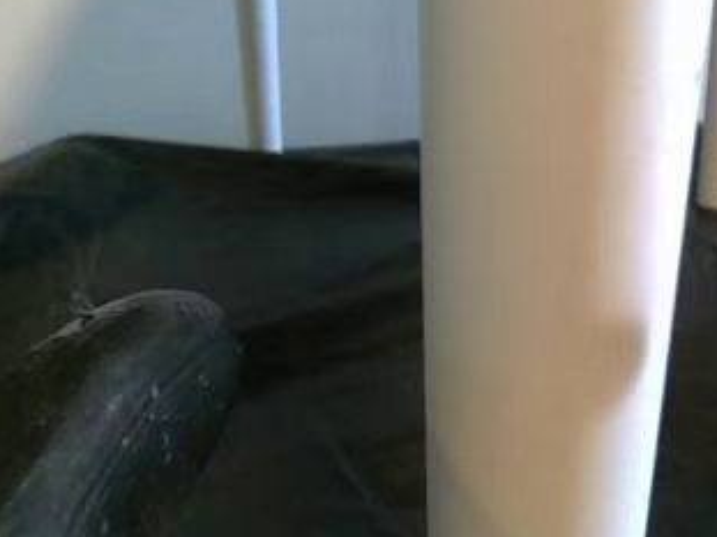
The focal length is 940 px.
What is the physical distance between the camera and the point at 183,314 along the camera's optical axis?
0.089 metres

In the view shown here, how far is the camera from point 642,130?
9.3cm

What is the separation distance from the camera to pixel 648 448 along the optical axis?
112mm

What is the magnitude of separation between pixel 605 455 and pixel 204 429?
0.047 meters

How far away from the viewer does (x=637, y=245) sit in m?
0.096

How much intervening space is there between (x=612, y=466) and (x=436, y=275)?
0.031 m

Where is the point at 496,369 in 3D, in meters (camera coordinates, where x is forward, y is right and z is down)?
(0.106, 0.016, 0.012)

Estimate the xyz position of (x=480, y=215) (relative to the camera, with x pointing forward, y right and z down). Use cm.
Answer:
(10.1, 1.4, -0.6)

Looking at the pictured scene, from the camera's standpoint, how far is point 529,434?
4.21 inches

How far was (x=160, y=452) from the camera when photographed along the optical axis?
7.9 centimetres

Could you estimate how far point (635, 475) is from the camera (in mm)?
112

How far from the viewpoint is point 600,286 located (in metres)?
0.098

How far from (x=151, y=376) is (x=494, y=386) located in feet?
0.143

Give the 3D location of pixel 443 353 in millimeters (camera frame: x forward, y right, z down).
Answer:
(112, 10, 10)

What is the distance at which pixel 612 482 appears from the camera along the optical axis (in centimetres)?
10.9

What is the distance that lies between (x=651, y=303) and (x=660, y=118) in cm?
2.0
